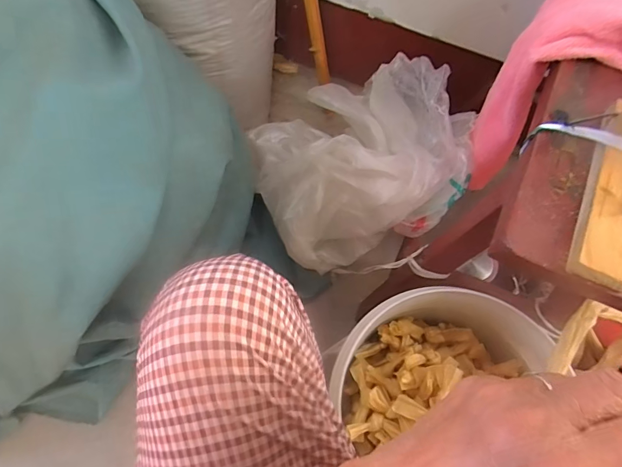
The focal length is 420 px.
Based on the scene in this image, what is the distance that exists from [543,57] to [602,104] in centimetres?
6.6

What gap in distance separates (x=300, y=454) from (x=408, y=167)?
342 millimetres

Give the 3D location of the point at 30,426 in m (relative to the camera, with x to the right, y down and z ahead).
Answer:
(-0.446, 0.306, 0.662)

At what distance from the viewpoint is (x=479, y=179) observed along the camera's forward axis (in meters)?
0.529

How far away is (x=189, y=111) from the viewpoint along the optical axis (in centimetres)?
44.8

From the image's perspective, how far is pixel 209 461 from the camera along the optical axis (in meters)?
0.266

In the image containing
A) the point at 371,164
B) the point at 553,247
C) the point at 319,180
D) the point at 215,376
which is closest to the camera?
the point at 215,376

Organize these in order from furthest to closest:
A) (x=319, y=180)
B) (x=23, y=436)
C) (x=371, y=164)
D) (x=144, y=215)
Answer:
(x=23, y=436) > (x=319, y=180) > (x=371, y=164) > (x=144, y=215)

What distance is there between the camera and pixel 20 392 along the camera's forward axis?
0.441m

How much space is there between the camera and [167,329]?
0.873ft

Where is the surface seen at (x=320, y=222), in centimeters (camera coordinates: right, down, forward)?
(1.4, -1.5, 59.0)

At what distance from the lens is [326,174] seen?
21.49 inches

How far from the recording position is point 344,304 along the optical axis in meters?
0.769

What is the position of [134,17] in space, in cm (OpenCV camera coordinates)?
(-17.3, -21.1, 40.8)

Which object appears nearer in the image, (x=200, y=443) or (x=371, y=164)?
(x=200, y=443)

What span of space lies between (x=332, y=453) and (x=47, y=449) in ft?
1.919

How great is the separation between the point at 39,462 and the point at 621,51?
91.4cm

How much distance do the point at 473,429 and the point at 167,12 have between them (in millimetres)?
557

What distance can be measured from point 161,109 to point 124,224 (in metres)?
0.112

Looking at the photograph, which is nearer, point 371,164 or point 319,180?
point 371,164

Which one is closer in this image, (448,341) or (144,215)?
(144,215)

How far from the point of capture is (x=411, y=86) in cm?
61.6

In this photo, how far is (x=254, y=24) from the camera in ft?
2.031
